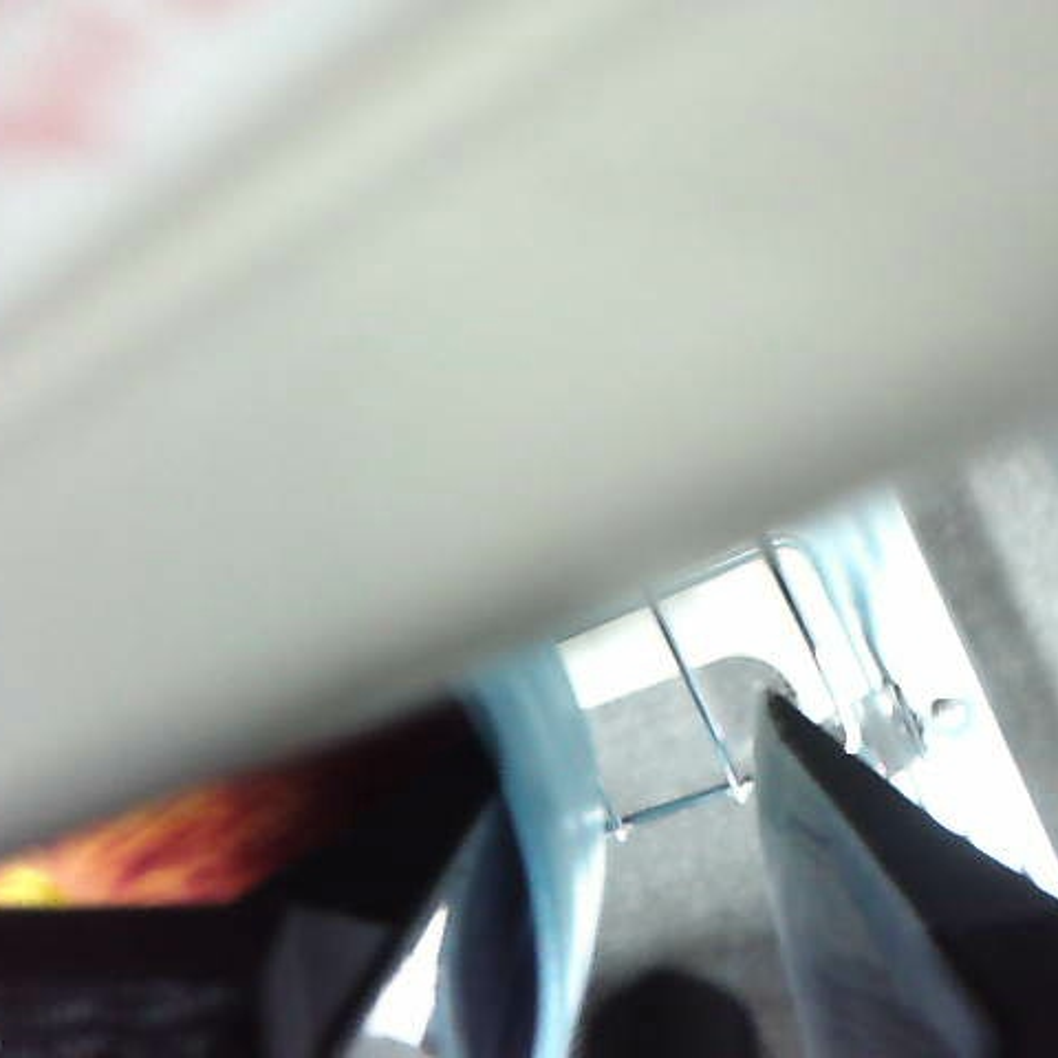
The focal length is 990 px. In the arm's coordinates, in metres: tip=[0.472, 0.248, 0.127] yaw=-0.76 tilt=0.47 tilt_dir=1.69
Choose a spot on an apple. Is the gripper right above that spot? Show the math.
Apple: at (179, 847)
Going straight down, the gripper lands at: (817, 607)
Offset right in the picture ~ -0.042 m
Offset up in the picture ~ -0.010 m
Picture right, in the arm's axes = (cos(yaw), sin(yaw)) = (cos(-0.76), sin(-0.76)) = (0.725, -0.689)
Picture up, in the arm's axes = (-sin(yaw), cos(yaw)) = (0.689, 0.725)
Move = offset right * picture right + offset up * picture up = -0.042 * (0.725, -0.689) + (-0.010) * (0.689, 0.725) = (-0.037, 0.022) m
New position = tip + move = (0.472, 0.248) + (-0.037, 0.022) = (0.435, 0.270) m
Length of the move = sqrt((-0.037)**2 + 0.022**2) = 0.043 m
Lined up (within 0.02 m)? 0.043 >= 0.02, so no
